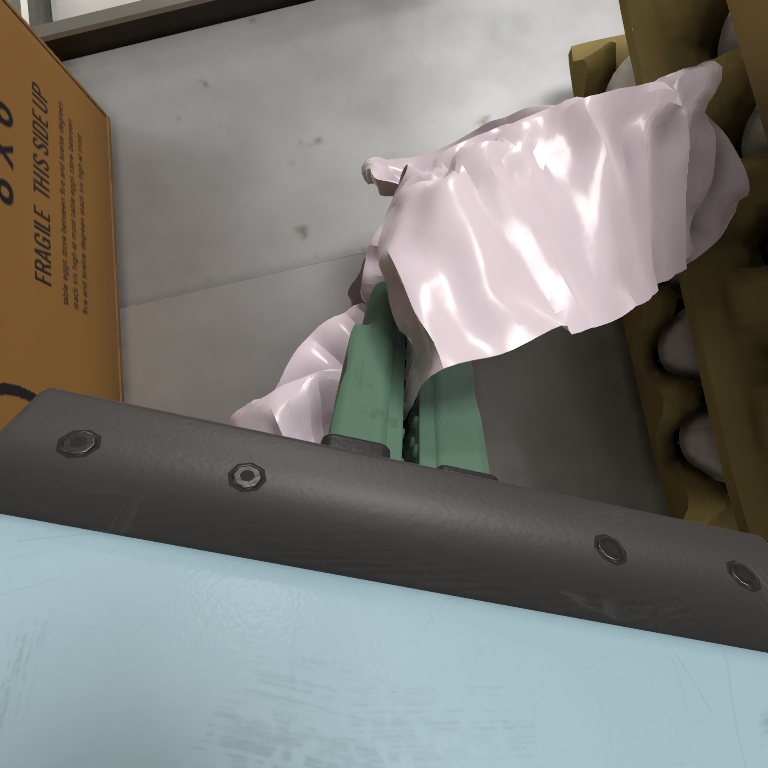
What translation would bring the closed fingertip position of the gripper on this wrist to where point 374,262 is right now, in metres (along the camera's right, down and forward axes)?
(-0.010, -0.018, 0.006)

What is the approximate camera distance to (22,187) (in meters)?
0.228

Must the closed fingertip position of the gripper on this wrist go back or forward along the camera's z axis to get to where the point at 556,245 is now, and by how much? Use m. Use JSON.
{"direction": "back", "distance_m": 0.042}

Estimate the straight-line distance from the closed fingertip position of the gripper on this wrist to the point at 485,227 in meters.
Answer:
0.049

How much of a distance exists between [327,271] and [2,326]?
0.165m

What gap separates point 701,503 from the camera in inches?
8.61

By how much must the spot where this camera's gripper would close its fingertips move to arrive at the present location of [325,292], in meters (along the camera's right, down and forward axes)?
(-0.043, -0.034, 0.139)

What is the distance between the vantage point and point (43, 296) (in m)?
0.231

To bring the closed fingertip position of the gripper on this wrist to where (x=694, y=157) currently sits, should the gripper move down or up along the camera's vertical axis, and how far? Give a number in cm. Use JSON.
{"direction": "up", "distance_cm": 4.4}

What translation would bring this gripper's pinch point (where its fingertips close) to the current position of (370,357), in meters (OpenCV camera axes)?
(-0.010, 0.016, -0.042)

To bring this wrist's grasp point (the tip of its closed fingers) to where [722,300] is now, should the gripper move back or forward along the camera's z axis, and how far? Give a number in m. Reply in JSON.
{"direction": "forward", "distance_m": 0.040}

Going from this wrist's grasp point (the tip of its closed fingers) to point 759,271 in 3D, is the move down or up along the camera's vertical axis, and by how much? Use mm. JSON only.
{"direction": "up", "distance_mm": 22}

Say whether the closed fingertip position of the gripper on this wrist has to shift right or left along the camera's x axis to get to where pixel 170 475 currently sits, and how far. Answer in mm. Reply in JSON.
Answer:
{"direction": "left", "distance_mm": 33}

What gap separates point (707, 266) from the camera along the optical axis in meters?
0.194

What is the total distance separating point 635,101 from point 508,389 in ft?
0.572

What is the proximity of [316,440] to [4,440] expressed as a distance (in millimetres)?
86

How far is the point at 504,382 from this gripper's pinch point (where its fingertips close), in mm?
144

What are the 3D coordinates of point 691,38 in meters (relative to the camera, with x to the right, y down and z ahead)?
(0.139, -0.156, 0.210)

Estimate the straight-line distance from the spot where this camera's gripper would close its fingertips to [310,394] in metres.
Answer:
0.041

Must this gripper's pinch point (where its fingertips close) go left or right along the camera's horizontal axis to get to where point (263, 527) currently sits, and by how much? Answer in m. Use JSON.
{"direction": "left", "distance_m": 0.021}
